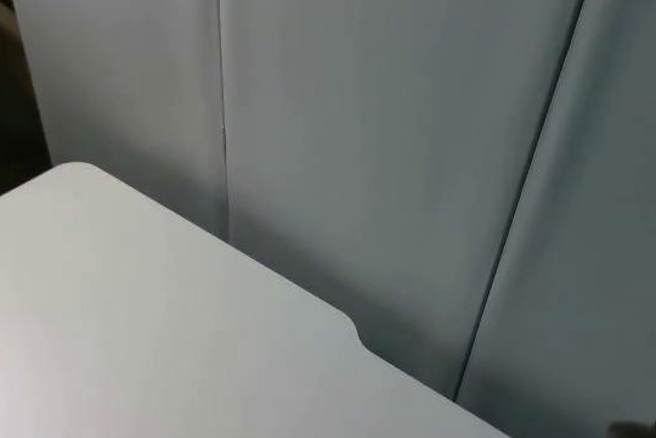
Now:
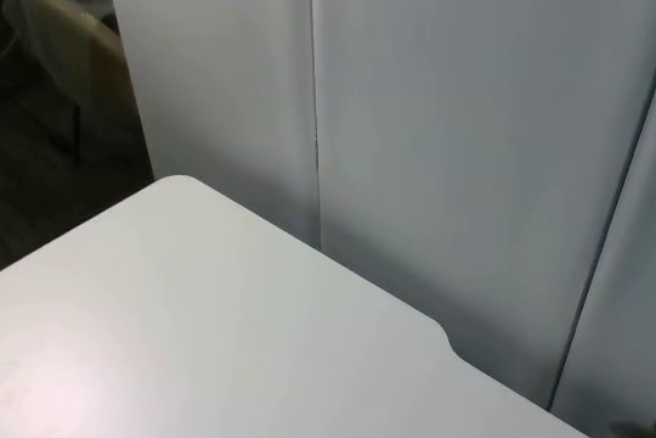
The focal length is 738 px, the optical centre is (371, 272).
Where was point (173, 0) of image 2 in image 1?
out of view
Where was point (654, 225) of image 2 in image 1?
[553, 220]
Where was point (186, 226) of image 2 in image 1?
[83, 215]
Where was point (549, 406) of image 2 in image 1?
[455, 398]
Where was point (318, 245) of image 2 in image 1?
[226, 235]
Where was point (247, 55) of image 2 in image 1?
[150, 37]
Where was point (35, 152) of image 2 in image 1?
out of view
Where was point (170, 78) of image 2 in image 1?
[68, 59]
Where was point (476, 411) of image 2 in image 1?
[383, 404]
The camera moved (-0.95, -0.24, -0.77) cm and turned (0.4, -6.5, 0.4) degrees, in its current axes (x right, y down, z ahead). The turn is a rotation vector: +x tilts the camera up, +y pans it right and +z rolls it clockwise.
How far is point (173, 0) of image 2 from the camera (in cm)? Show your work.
Same point in image 1: out of view, so can't triangulate
Depth by eye ≈ 99.8 cm
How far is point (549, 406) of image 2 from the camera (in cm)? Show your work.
Same point in image 1: (455, 398)
Lens distortion: small
With the camera's turn undone = (455, 398) rotated by (-0.4, 6.5, -0.4) degrees = (542, 405)
Parallax in x = 542 - 549 = -7 px, too small to triangulate
Depth by eye ≈ 92.0 cm
